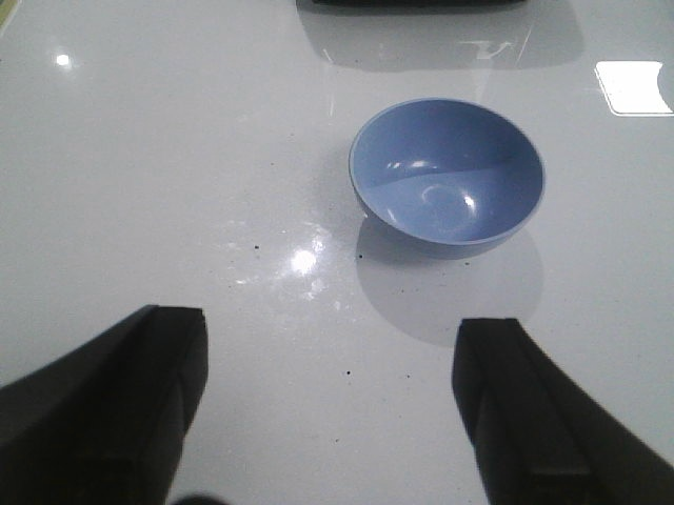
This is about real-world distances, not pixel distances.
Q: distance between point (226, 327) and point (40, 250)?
157 millimeters.
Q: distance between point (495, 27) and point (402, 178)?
237 millimeters.
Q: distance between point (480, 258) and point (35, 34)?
497 millimeters.
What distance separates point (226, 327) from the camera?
349 millimeters.
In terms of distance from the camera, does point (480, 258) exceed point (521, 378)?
Yes.
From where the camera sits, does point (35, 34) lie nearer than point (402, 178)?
No.
